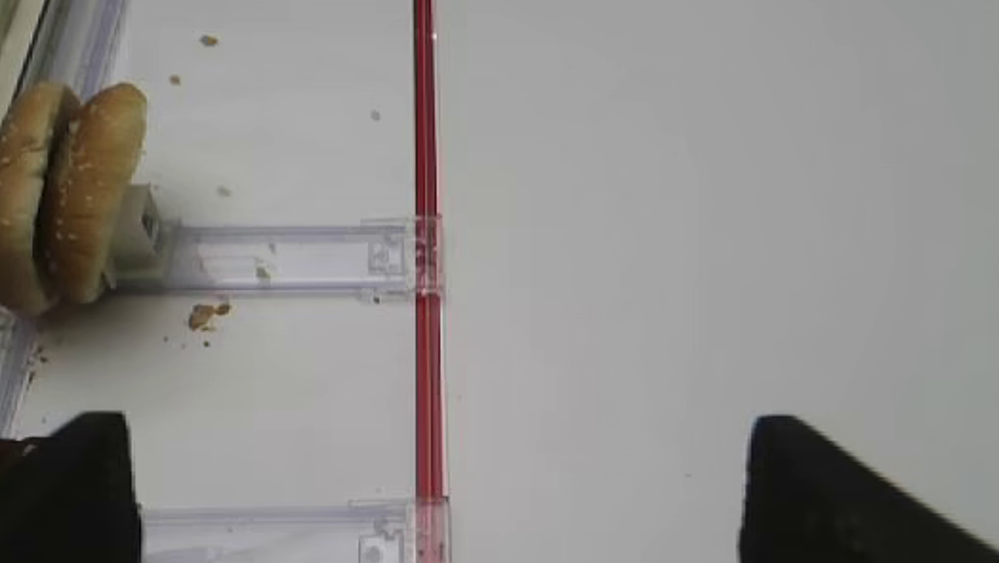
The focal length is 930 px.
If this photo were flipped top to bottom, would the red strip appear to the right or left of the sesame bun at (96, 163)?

right

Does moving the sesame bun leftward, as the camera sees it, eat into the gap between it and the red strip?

no

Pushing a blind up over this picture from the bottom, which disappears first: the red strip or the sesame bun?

the red strip

